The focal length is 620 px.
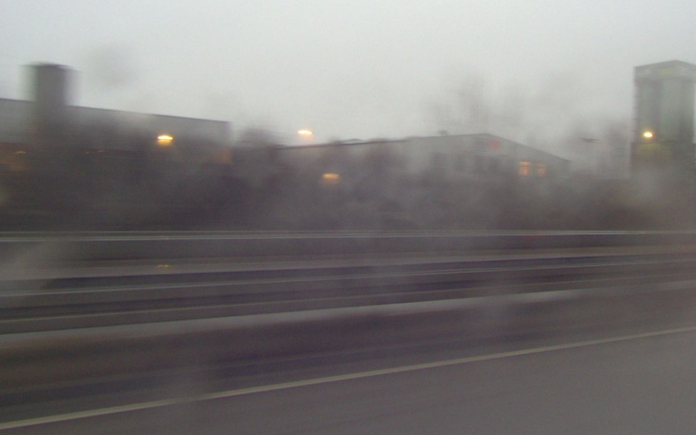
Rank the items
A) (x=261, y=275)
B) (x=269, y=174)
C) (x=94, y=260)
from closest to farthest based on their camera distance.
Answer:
(x=94, y=260) < (x=261, y=275) < (x=269, y=174)

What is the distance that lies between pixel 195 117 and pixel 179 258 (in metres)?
69.2

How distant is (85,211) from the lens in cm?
1939

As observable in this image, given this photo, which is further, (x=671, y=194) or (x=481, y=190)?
(x=671, y=194)

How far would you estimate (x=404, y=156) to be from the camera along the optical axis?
222 ft

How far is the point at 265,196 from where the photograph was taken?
71.8ft

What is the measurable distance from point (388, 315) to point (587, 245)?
3570 mm

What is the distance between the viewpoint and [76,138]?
18.8 m

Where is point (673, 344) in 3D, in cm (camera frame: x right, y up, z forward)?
(351, -132, 665)

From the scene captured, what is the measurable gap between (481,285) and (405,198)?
17446mm

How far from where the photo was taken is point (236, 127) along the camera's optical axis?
25.9 m

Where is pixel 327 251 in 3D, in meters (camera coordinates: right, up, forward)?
(-0.22, -0.35, 6.69)

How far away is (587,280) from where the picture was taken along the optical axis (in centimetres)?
836

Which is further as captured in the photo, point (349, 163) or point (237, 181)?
point (349, 163)

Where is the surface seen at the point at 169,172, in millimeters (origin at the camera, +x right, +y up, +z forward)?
(-6130, 1498, 21236)

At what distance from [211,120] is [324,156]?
176ft

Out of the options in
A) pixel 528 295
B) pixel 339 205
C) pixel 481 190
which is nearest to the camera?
pixel 528 295

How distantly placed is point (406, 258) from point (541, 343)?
1.82 meters

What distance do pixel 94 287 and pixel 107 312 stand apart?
9.6 inches

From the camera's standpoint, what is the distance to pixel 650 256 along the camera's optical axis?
9.29 m

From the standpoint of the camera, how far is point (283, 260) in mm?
6771

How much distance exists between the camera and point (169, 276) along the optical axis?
630 centimetres

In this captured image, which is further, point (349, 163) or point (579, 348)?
point (349, 163)
